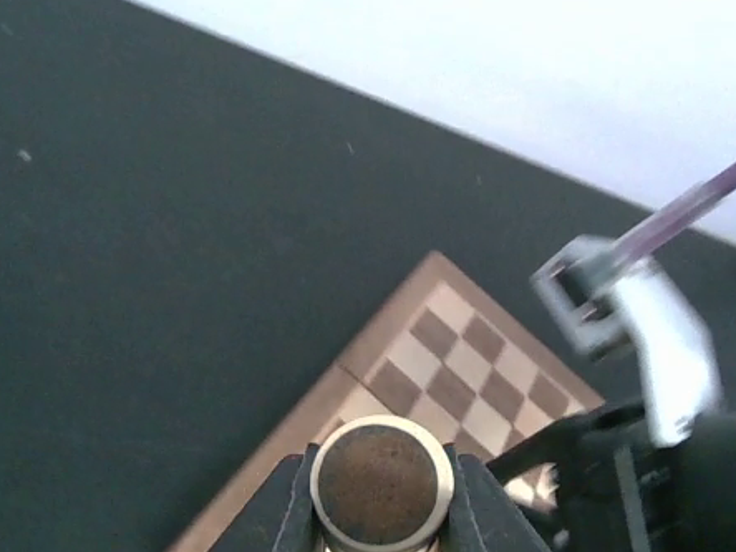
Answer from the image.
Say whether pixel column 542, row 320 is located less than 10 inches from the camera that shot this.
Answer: no
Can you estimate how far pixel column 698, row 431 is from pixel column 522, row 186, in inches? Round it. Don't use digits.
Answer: eighteen inches
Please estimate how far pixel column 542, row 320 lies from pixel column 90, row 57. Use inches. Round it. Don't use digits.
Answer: sixteen inches
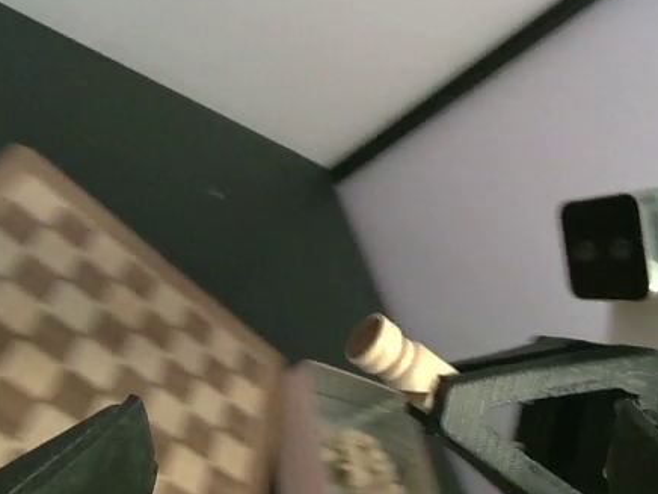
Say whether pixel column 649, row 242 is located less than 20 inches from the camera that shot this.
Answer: yes
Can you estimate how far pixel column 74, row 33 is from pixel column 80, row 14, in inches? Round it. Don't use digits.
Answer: one inch
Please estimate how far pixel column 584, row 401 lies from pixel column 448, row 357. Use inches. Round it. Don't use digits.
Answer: twenty-six inches
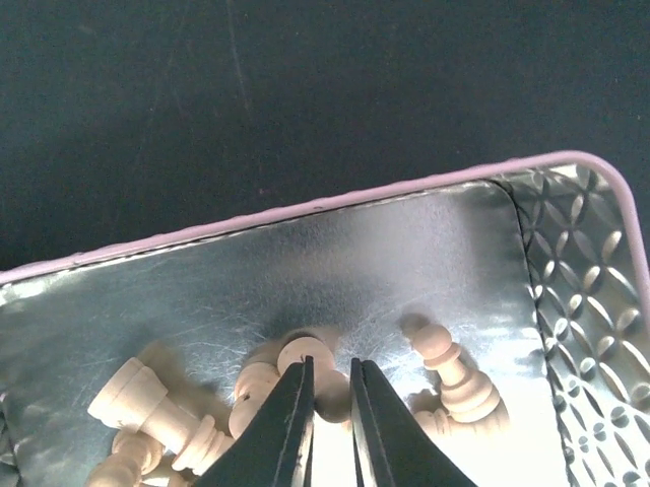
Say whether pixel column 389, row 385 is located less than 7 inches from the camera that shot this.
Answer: yes
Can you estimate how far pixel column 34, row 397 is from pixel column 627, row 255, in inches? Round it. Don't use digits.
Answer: seven inches
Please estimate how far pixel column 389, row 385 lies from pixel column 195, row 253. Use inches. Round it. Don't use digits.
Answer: three inches
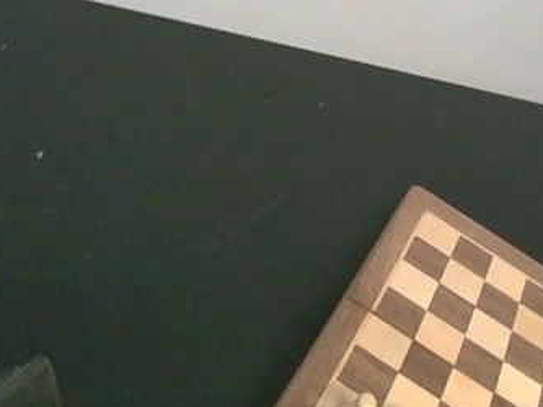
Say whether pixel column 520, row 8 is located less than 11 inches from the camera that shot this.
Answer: no
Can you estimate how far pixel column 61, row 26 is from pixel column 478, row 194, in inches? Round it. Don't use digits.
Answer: fifteen inches
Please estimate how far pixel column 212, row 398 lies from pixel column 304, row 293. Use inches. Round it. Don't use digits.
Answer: four inches
